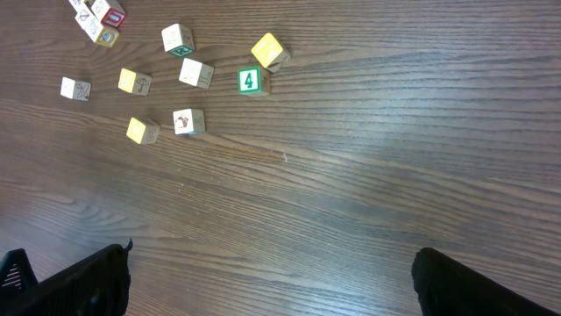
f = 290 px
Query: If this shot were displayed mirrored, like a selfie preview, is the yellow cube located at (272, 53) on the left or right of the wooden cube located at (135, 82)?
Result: left
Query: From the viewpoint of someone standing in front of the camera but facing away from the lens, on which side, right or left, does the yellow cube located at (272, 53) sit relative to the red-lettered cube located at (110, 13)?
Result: right
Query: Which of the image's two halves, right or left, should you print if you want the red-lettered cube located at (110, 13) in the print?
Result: left
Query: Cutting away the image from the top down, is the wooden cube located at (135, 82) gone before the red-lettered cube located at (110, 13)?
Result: no
